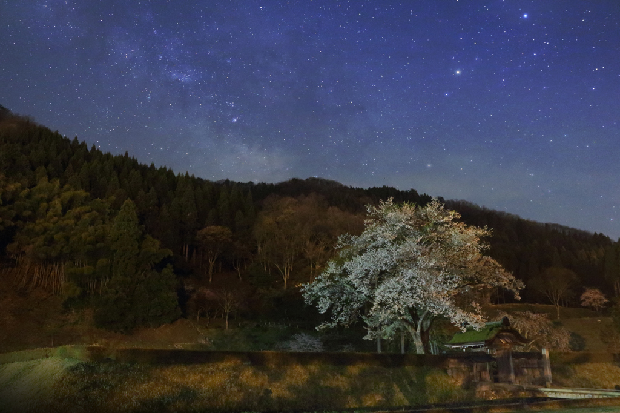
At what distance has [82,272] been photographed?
4450cm

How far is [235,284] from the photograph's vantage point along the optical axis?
61.9 meters

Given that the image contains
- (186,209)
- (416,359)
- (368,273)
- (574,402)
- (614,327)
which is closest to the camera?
(574,402)

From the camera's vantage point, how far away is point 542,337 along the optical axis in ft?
87.0

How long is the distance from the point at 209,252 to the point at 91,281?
21.2 m

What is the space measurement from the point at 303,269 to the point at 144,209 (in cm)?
2396

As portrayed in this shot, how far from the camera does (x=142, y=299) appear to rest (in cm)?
4416

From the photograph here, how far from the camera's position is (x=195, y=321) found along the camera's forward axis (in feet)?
159

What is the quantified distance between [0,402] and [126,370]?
3226 mm

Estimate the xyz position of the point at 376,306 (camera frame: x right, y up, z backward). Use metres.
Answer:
(3.36, -5.00, -22.98)

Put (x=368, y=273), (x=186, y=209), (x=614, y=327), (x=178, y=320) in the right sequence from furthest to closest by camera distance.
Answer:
(x=186, y=209), (x=178, y=320), (x=614, y=327), (x=368, y=273)

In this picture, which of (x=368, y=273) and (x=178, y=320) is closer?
(x=368, y=273)

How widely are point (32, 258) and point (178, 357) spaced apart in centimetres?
3841

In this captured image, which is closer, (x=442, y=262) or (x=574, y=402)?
(x=574, y=402)

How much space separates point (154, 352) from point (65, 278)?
36.2 metres

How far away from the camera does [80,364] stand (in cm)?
1359

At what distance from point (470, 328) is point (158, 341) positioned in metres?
29.1

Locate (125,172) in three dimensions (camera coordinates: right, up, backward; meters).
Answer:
(-28.36, 5.26, -70.50)

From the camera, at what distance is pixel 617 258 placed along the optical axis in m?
74.3

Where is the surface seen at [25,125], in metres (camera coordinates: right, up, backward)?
(-41.92, 11.98, -67.44)

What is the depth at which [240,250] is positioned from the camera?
67312 millimetres

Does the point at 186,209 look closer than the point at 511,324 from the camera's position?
No

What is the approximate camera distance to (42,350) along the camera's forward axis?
16.4m
